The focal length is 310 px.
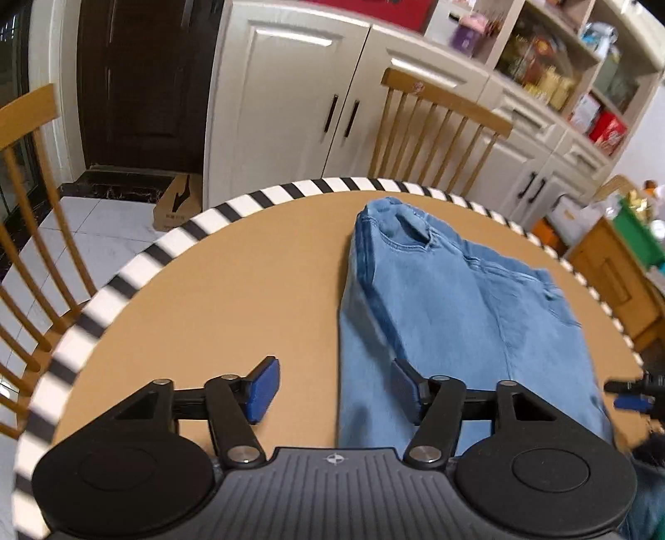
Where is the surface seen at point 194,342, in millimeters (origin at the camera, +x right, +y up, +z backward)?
(-108, -40, -224)

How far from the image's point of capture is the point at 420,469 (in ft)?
0.191

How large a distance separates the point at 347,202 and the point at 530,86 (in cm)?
117.9

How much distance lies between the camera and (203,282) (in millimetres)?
260

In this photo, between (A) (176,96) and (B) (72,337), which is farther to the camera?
(A) (176,96)

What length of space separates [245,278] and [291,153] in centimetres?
90.6

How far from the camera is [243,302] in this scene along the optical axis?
26.0 centimetres

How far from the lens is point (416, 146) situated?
38.41 inches

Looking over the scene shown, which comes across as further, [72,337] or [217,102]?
[217,102]

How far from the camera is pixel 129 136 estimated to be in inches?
49.56

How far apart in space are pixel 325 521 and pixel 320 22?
3.415 feet

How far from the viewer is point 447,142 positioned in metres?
0.977

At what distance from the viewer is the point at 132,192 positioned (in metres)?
1.320

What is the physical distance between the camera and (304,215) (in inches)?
13.76

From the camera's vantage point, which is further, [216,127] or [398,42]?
[216,127]

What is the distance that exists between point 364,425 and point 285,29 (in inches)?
39.32

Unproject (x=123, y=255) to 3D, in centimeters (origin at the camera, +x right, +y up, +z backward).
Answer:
(-88.9, 15.3, -110.4)

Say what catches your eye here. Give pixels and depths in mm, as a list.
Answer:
- wooden chair [432, 124]: 932 mm
- jeans [457, 315]: 267 mm
- round table [249, 299]: 263 mm
